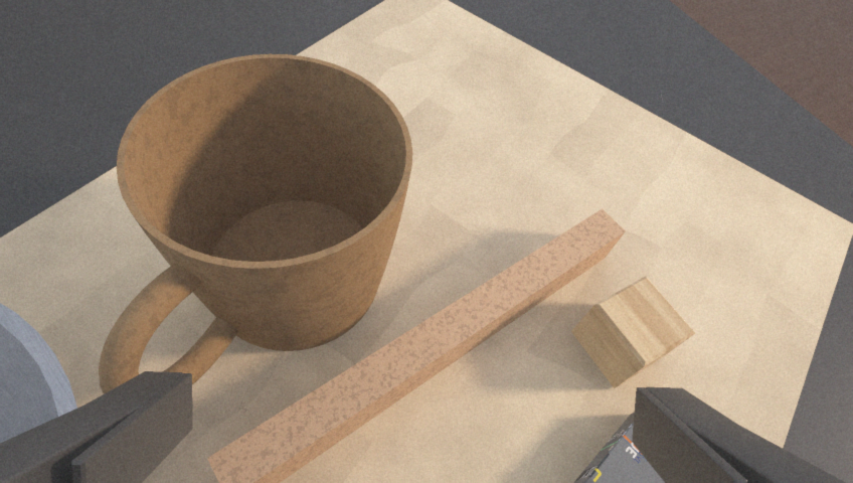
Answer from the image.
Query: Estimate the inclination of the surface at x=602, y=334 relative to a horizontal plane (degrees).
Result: 90°
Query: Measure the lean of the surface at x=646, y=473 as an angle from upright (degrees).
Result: 90°
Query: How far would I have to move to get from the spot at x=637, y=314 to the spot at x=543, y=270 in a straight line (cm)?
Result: 4.1 centimeters
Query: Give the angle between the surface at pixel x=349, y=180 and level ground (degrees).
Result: 83°
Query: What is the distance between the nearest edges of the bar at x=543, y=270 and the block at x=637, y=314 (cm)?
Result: 1.9 centimeters
